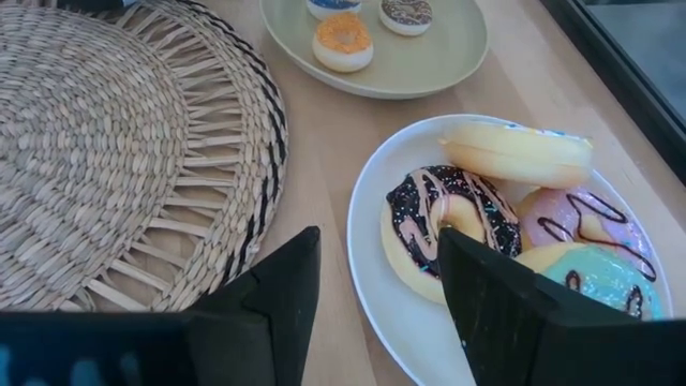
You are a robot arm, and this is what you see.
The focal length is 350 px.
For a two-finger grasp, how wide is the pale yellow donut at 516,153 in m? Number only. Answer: 0.029
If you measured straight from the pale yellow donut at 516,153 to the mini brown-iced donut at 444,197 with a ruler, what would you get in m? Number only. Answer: 0.045
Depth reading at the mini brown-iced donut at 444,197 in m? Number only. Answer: 0.202
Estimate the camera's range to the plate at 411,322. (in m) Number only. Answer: 0.188
